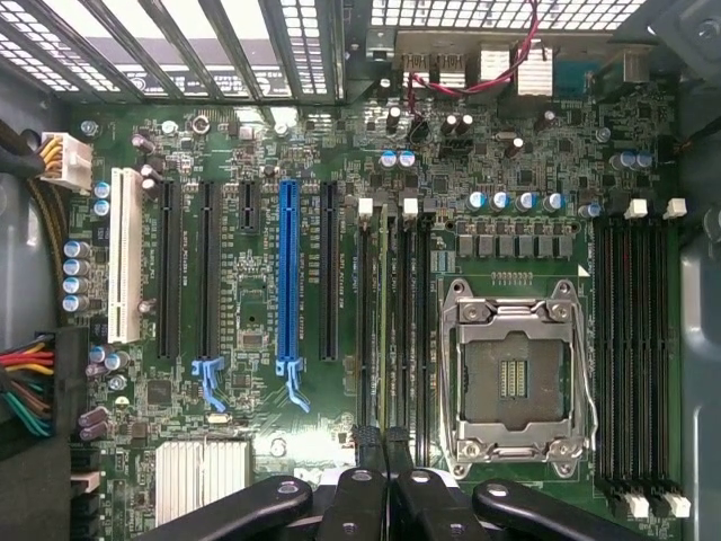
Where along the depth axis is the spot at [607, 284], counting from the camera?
Approximately 23.4 centimetres.

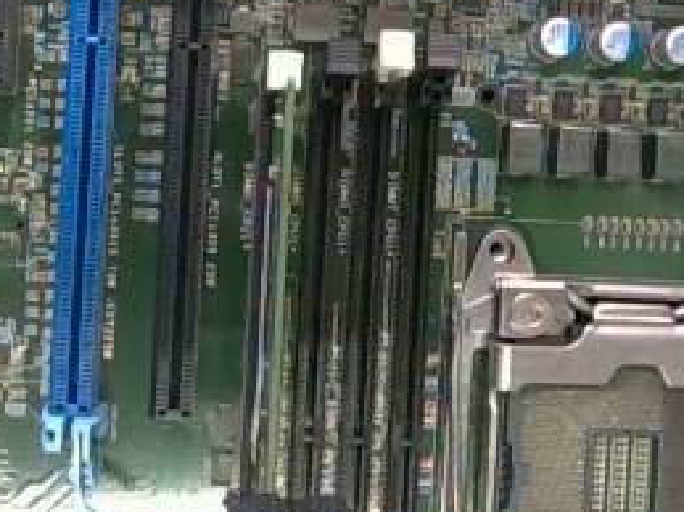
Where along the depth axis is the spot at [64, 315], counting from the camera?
Approximately 20.9 centimetres.

